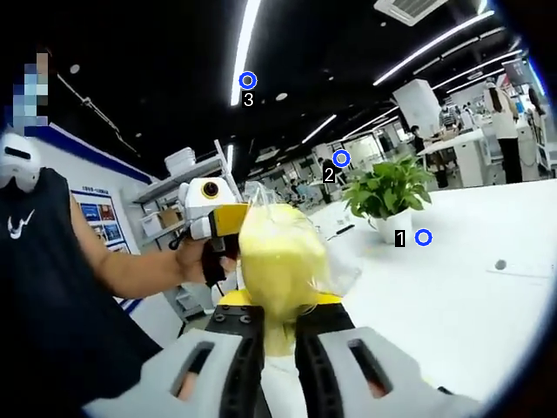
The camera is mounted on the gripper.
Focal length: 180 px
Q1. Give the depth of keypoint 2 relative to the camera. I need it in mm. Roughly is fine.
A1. 5584

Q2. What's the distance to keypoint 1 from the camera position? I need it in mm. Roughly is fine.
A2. 538

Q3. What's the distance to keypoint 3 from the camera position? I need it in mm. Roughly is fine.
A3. 2322

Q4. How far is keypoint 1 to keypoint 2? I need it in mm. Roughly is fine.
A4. 5504

